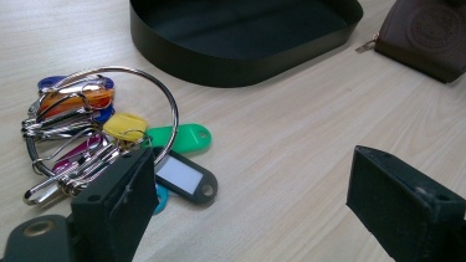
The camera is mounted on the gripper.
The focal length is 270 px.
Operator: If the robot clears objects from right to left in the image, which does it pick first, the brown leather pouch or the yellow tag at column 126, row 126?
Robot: the brown leather pouch
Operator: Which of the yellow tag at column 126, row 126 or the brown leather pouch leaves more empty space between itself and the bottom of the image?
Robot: the brown leather pouch
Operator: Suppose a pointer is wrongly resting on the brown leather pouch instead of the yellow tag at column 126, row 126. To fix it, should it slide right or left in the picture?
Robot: left
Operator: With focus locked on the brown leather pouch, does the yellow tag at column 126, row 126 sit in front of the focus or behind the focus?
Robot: in front of the focus
